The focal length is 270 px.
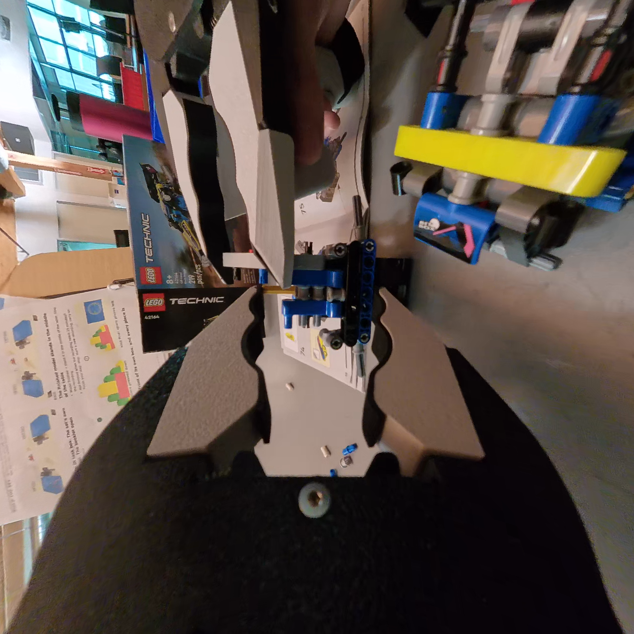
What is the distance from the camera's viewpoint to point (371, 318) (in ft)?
0.462

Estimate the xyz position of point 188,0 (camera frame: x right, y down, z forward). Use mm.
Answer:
(-48, -119, 100)

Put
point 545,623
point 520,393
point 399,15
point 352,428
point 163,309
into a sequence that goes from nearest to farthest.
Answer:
point 545,623 < point 520,393 < point 399,15 < point 352,428 < point 163,309

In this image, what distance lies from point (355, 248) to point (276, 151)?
0.058 metres

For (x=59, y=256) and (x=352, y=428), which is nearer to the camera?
(x=352, y=428)

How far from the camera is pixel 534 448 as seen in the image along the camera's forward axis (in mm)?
63

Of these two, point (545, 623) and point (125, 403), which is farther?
point (125, 403)

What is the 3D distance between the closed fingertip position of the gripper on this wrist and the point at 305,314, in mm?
16

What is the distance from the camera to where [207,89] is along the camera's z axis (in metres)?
0.339

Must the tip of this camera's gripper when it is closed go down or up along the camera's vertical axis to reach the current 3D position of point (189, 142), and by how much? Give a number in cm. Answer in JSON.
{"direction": "up", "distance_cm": 7.5}

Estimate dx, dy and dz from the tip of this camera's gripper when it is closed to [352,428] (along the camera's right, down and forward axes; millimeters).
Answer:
(29, 107, 68)

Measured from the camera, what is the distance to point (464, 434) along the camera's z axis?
0.216 ft

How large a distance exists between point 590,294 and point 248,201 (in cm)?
13.7

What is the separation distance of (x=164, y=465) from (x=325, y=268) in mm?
109

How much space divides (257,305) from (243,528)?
87 mm

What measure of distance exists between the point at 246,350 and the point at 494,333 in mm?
112

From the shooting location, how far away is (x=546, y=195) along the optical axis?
0.210 feet

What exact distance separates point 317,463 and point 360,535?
10.04 inches

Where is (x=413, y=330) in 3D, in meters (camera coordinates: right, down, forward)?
(0.036, 0.005, 0.101)

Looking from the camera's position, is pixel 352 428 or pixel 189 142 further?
pixel 352 428

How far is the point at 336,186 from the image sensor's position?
198 mm

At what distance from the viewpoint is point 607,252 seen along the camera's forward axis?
92 millimetres

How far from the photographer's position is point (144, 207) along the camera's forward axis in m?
0.306

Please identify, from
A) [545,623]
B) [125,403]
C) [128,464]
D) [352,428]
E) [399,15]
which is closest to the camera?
[545,623]

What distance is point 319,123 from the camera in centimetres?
11.5

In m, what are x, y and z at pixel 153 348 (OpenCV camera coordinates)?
(-0.177, 0.034, 0.287)

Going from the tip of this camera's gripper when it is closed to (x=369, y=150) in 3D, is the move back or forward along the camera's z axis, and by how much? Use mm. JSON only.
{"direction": "forward", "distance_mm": 28}
